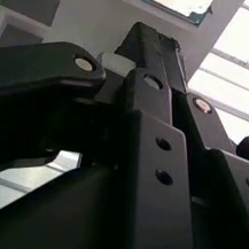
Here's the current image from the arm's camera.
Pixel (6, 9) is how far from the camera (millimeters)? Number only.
259
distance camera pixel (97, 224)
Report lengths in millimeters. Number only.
78
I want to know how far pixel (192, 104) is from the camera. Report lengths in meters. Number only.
0.125
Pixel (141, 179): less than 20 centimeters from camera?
yes
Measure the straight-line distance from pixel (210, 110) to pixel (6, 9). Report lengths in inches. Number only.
6.8
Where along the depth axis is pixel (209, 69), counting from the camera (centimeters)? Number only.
33.2
